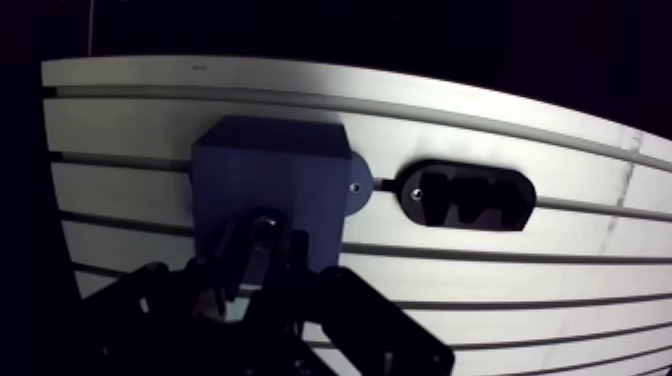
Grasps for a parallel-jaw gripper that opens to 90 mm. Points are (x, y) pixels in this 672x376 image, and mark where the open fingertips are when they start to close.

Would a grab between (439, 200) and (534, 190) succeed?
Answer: No

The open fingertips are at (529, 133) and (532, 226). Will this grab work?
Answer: No

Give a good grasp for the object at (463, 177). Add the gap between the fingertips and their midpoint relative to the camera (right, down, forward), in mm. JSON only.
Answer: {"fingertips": [[459, 234], [483, 150]], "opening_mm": 63, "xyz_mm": [94, -3, 246]}

